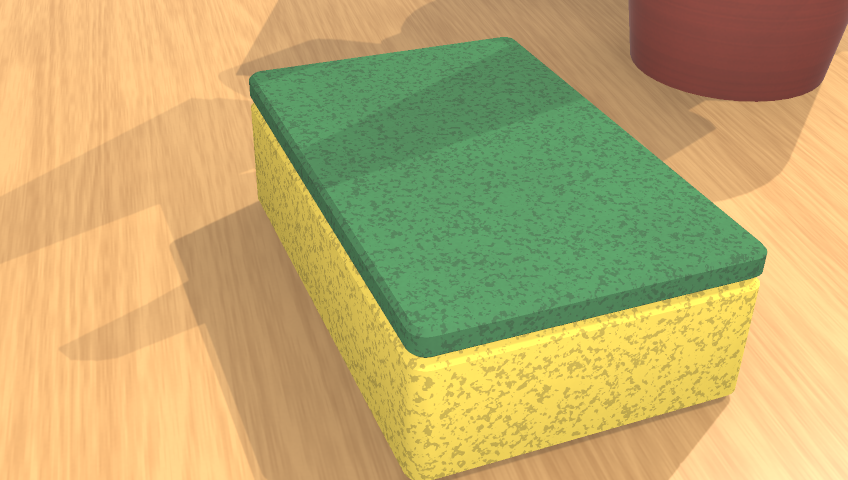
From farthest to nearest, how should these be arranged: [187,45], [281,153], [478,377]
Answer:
[187,45], [281,153], [478,377]

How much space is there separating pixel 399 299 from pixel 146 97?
171mm

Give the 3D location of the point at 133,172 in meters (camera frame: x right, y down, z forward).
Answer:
(-0.077, -0.018, 0.278)

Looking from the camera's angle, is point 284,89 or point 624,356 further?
point 284,89

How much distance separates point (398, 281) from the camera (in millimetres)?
178

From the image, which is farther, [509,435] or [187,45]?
[187,45]

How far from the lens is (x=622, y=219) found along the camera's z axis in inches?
7.72

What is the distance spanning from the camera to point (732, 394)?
0.684 ft

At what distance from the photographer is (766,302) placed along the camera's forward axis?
23.5 cm

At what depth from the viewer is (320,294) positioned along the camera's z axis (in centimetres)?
22.0

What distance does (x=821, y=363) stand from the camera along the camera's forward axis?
217 mm

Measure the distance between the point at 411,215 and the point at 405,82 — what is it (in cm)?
5.9

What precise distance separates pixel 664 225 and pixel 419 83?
7.6 cm

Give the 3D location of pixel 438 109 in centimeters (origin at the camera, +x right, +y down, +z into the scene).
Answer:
(0.3, -2.9, 23.3)

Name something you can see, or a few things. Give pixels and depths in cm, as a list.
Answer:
- sponge [496, 251]: 18.6 cm

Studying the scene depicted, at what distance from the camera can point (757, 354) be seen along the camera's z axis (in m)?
0.219

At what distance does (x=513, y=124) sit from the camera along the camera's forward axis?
22.8cm

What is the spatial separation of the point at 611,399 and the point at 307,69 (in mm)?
110
